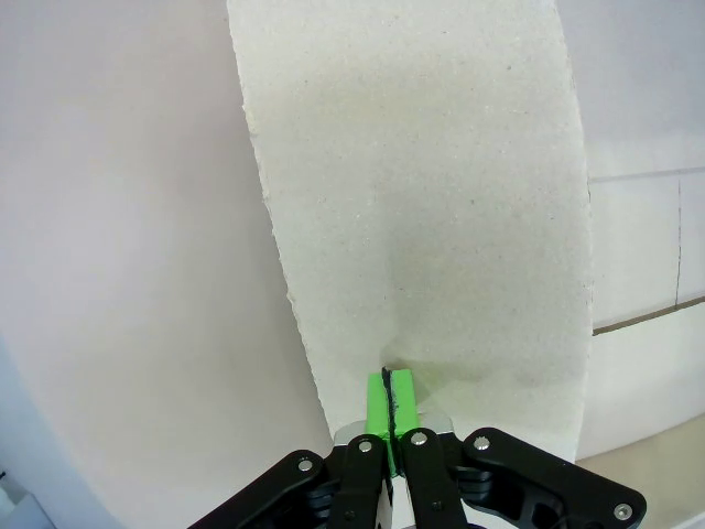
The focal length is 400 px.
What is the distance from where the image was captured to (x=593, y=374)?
23.1 centimetres

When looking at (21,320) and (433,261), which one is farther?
(21,320)

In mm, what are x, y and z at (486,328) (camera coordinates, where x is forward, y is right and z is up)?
(131, 47, -20)

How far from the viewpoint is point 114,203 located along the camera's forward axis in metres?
0.24

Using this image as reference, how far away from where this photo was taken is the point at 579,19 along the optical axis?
6.45 inches

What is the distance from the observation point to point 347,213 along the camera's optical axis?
130 mm

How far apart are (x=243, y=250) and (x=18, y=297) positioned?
0.842ft

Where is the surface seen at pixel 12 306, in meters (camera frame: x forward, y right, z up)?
(0.290, -0.330, -0.037)

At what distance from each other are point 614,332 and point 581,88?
0.15m

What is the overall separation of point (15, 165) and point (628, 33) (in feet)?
1.47

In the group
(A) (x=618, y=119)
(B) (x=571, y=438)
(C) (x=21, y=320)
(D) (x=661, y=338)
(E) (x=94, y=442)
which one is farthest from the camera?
(E) (x=94, y=442)

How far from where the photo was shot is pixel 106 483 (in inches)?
14.12

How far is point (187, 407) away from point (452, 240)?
0.26 metres

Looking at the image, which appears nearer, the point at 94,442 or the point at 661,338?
the point at 661,338

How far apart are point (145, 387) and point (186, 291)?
0.349ft

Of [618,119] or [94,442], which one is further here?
[94,442]

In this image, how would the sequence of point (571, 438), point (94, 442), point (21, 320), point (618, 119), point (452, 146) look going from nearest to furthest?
1. point (452, 146)
2. point (571, 438)
3. point (618, 119)
4. point (21, 320)
5. point (94, 442)

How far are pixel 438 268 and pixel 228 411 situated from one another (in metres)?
0.22

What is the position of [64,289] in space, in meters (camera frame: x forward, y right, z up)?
(0.269, -0.234, -0.016)

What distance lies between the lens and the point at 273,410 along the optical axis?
274 mm

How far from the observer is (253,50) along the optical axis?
118 millimetres

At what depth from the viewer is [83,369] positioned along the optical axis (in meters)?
0.30

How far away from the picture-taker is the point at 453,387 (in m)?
0.14
